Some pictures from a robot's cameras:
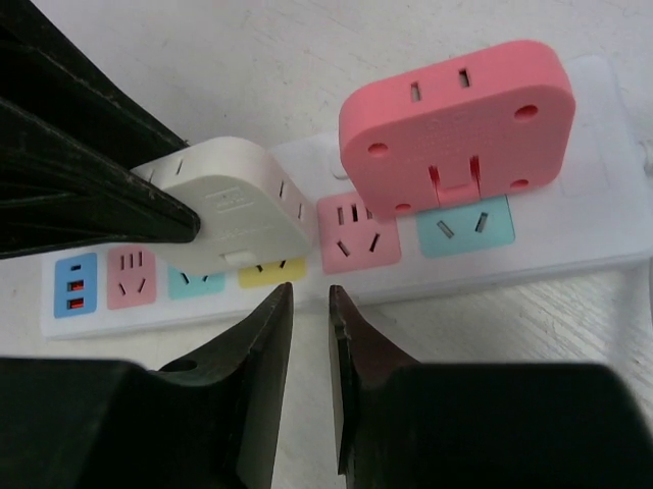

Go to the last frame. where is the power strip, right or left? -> right
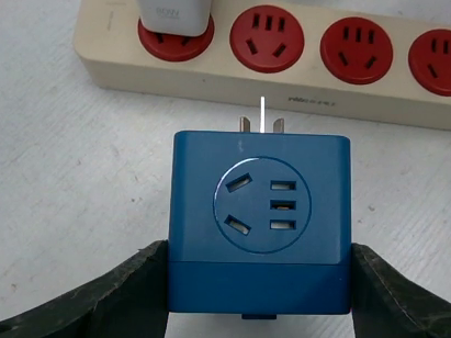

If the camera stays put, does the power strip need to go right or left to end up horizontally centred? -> left
